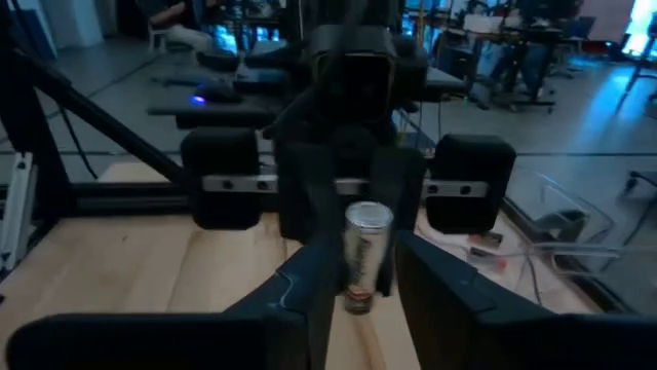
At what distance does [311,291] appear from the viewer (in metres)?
0.07

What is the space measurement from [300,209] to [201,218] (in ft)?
0.22

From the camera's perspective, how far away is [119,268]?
0.42m

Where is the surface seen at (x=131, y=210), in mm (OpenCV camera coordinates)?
(-311, 37, 516)

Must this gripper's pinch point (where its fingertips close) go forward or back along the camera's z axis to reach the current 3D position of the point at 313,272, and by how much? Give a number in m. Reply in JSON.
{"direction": "back", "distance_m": 0.035}

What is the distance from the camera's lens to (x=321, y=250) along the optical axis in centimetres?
8.7

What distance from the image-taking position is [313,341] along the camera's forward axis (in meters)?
0.07

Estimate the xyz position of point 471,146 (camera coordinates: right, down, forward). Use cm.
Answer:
(7.9, -2.3, 18.7)

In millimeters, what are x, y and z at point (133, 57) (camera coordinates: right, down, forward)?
(-2947, -1934, 4934)

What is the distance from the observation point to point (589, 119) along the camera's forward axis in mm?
3817

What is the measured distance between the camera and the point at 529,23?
3737 mm

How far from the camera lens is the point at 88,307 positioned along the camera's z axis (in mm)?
368

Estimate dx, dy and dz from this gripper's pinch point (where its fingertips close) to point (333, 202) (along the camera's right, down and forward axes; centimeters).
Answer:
(-1.0, -1.1, 5.1)

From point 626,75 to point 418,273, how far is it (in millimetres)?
6537

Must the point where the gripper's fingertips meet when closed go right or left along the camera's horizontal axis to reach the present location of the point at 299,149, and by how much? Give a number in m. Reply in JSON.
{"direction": "left", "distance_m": 0.027}

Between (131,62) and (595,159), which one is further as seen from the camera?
(131,62)

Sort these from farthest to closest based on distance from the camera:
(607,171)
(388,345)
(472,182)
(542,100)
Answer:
(542,100), (607,171), (388,345), (472,182)

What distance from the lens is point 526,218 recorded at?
1.790ft

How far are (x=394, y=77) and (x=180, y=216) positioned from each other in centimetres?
44.7

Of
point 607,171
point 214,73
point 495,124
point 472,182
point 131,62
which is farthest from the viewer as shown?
point 131,62

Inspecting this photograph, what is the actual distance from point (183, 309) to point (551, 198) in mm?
567

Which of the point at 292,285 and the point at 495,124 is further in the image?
the point at 495,124

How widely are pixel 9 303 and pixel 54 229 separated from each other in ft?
0.46

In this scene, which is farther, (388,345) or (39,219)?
(39,219)

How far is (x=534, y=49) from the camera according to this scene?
398.0 cm

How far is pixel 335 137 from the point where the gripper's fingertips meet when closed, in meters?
0.10

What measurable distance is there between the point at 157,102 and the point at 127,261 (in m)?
0.51
